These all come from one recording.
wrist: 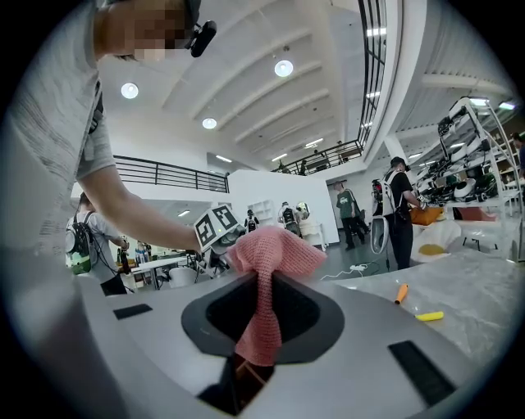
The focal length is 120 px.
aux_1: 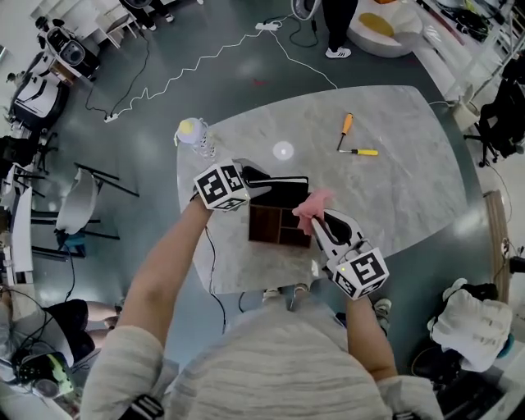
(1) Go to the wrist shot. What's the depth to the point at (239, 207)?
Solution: 5.11 m.
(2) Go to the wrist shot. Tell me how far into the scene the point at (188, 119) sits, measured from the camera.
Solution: 4.31 m.
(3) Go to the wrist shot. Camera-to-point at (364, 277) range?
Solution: 0.42 m.
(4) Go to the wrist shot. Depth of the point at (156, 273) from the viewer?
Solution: 1.41 m.
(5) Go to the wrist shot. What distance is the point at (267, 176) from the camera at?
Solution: 4.45 m.
